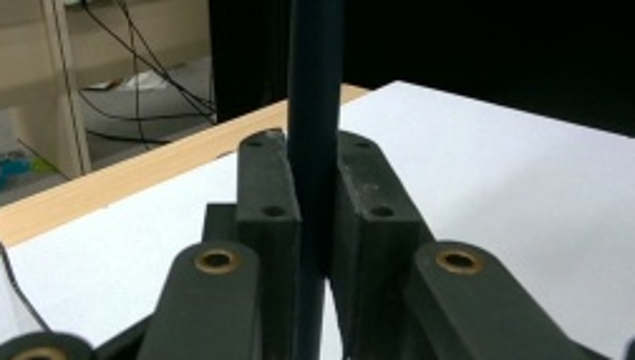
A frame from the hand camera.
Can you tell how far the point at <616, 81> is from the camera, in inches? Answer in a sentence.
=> From where the picture was taken, the point at <616, 81> is about 40.1 inches away.
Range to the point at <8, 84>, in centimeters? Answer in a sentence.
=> The point at <8, 84> lies at roughly 147.9 centimeters from the camera.
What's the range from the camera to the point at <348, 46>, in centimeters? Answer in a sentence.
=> The point at <348, 46> is at a depth of 141.9 centimeters.
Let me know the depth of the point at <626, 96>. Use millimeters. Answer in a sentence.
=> The point at <626, 96> lies at roughly 1018 millimeters from the camera.
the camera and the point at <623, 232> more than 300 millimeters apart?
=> yes
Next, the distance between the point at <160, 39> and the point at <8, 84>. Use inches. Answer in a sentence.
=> The vector from the point at <160, 39> to the point at <8, 84> has a length of 19.6 inches.
